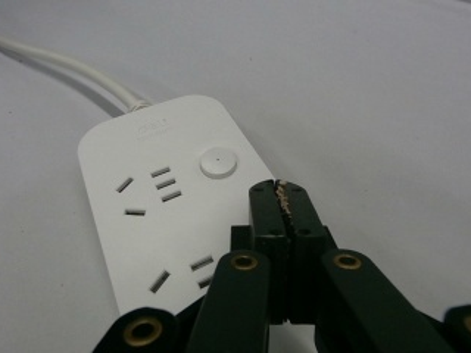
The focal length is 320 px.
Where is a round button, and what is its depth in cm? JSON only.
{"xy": [218, 159], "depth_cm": 12.7}
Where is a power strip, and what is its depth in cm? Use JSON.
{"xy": [172, 165], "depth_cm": 12.8}
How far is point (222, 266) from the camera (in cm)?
6.8
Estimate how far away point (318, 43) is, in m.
0.24
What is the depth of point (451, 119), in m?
0.19
